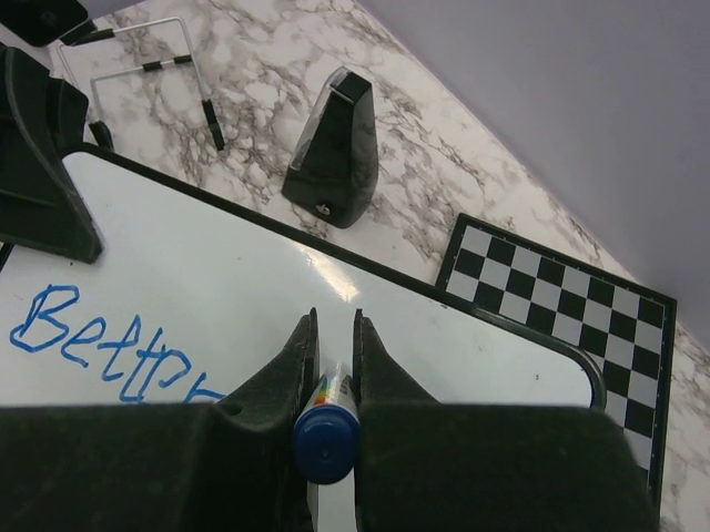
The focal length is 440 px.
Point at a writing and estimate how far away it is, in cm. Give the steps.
Location: (42, 331)
Edges: (107, 382), (140, 318)
Span in the image = sqrt((140 - 107)^2 + (382 - 318)^2) = 72 px
Real span: about 3.5 cm
Depth = focal length * real span / span in the image = 440 * 3.5 / 72 = 21.4 cm
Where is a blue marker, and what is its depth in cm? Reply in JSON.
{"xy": [326, 431], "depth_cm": 4.1}
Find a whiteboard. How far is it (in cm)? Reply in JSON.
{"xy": [193, 283], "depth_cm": 21.2}
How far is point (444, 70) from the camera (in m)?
0.699
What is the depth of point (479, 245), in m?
0.580
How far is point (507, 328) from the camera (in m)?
0.199
